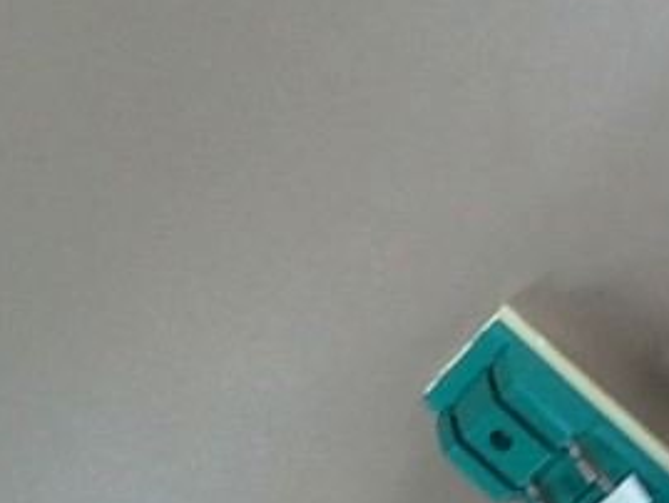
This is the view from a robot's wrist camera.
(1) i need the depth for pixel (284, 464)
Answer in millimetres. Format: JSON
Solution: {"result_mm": 410}
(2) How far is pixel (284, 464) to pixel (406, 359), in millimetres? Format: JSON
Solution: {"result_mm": 75}
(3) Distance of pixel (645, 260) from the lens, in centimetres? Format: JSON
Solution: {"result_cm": 33.6}
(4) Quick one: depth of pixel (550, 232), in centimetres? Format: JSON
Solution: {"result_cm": 34.6}
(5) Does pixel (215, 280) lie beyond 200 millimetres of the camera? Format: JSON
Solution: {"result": true}
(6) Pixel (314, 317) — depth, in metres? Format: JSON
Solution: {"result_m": 0.389}
